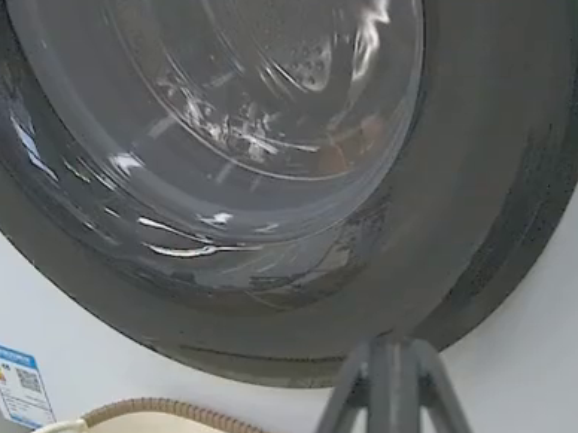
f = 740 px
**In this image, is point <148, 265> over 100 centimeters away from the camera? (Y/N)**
N

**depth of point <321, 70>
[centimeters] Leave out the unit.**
48.4

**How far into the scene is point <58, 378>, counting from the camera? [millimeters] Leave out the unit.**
723

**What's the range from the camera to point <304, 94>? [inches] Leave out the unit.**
19.6

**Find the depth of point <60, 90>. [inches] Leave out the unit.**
22.5

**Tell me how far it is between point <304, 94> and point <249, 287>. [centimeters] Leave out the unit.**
13.4

